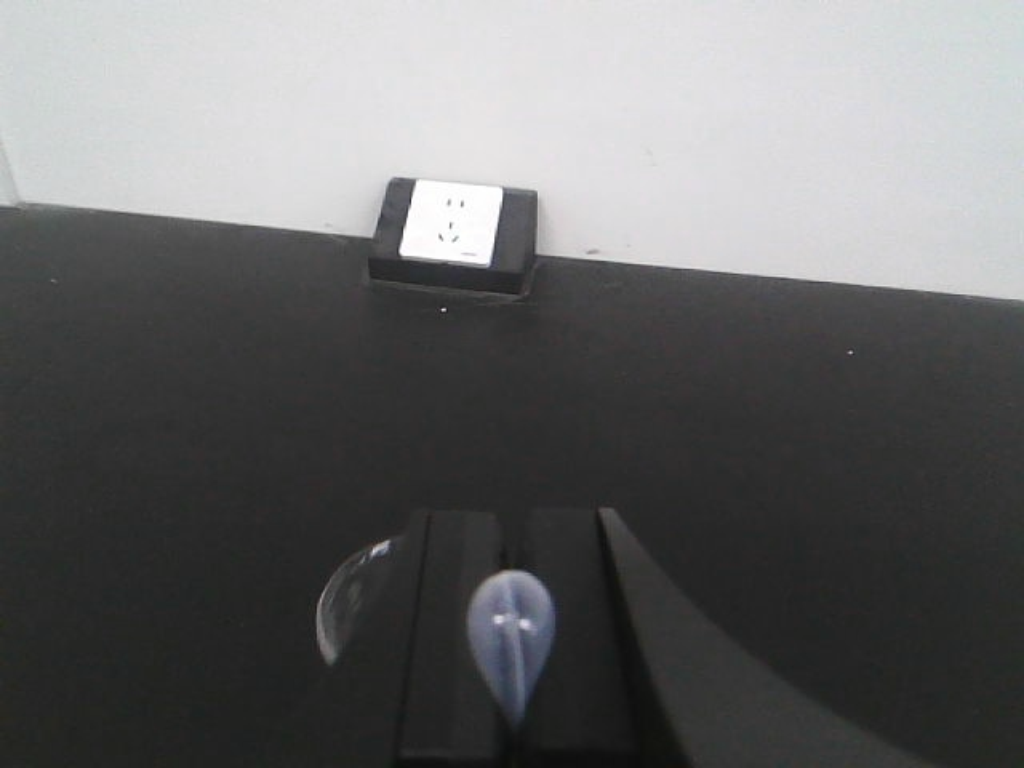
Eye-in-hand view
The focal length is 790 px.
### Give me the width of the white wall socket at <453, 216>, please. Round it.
approximately 8 centimetres

